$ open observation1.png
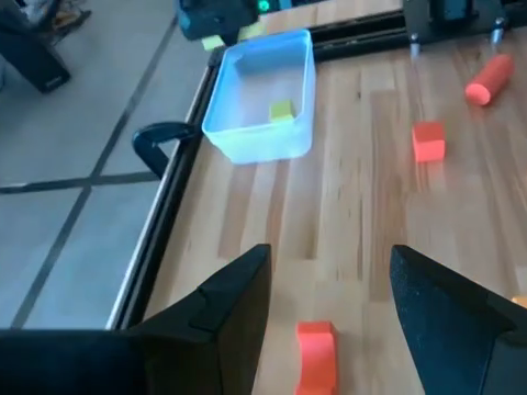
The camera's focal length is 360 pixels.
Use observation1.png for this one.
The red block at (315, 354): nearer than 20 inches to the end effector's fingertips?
Yep
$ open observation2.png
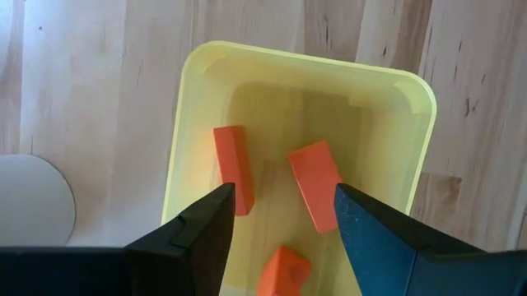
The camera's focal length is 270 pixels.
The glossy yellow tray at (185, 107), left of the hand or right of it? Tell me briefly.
Easy: left.
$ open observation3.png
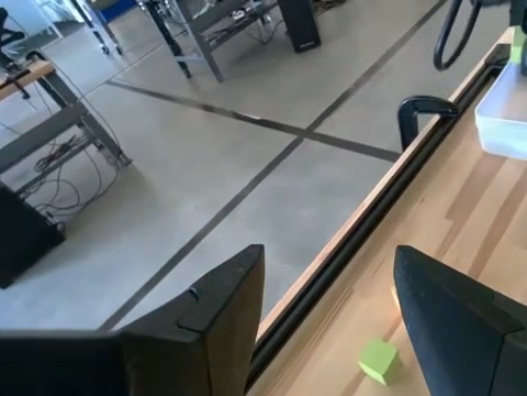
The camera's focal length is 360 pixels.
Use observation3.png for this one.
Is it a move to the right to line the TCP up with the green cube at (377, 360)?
Yep
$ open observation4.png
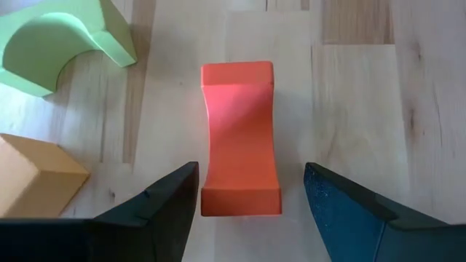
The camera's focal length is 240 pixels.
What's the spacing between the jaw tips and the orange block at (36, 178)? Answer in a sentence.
It measures 3.6 inches.
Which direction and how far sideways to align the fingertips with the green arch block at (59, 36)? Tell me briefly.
Approximately 3.9 inches to the left.
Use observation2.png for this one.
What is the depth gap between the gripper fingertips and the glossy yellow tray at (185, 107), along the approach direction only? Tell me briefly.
1.7 inches more.
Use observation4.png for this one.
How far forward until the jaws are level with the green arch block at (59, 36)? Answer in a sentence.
It's 1.3 inches.
